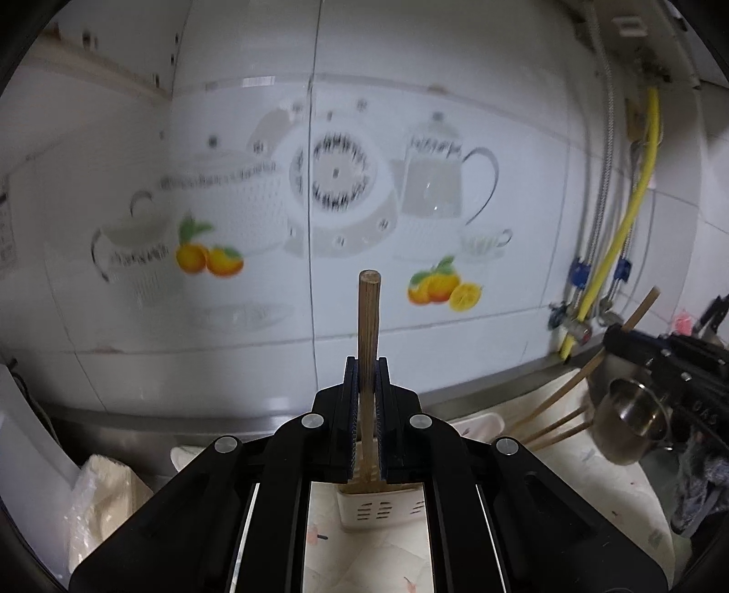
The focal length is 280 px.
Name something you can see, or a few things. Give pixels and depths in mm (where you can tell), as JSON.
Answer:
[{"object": "wooden spatula handle", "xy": [369, 329]}, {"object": "white utensil holder", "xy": [380, 508], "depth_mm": 226}]

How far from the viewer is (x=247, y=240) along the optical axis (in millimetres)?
225

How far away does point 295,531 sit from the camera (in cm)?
4.2

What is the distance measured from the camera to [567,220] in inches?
12.49

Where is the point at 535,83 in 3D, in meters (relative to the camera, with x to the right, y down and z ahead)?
(0.203, -0.256, 0.220)

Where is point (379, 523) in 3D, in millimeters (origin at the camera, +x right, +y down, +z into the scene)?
(15, 276, 256)

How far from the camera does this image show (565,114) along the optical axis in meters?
0.245

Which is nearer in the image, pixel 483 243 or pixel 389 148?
pixel 389 148

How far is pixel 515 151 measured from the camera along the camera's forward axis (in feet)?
0.833

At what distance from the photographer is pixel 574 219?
0.321 m

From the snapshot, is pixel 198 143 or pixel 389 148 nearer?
pixel 198 143

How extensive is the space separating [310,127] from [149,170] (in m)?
0.147

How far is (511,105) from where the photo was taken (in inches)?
8.99

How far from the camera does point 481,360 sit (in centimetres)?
37.7

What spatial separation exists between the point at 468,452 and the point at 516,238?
303mm

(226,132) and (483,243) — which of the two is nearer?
(226,132)

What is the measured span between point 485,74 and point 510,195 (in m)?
0.142

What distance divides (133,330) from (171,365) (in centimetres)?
5.8
